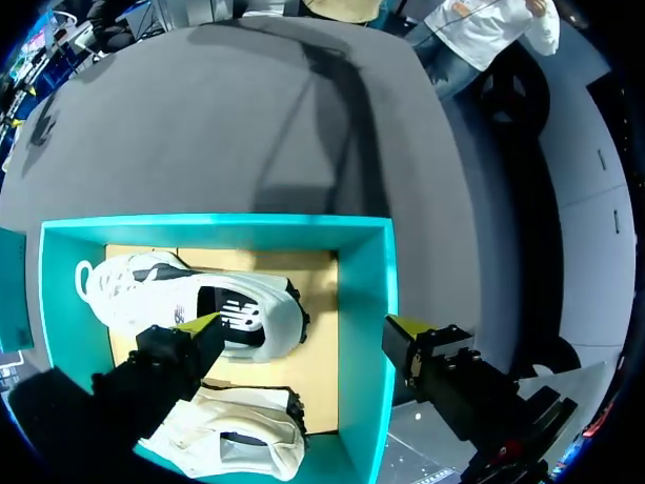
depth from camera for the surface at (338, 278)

278 millimeters.

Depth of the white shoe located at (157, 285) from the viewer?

158 millimeters.

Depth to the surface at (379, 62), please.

377 millimeters.

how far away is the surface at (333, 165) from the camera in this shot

310 millimeters.

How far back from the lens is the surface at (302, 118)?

313 millimeters.

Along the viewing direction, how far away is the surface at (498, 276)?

1306 millimeters.

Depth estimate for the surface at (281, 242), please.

216 millimeters.

